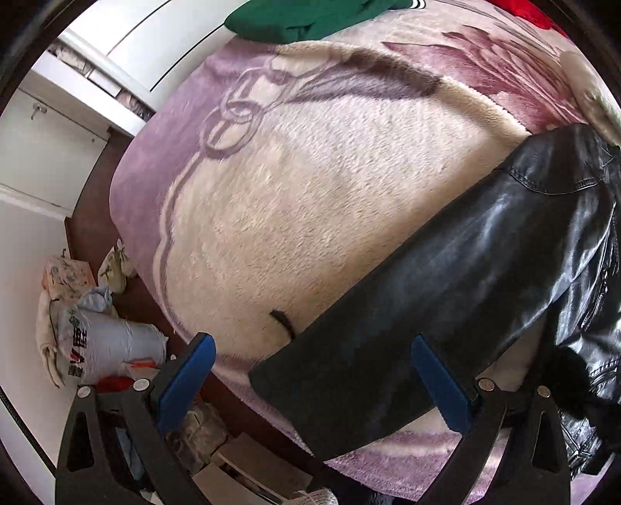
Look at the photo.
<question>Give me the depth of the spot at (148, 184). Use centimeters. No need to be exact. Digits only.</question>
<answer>30</answer>
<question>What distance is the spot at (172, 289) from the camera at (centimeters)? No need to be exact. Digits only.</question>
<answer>25</answer>
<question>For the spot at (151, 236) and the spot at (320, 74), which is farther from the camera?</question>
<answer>spot at (151, 236)</answer>
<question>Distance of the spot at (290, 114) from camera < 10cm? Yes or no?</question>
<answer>No</answer>
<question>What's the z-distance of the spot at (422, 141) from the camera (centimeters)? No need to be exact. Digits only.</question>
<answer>18</answer>
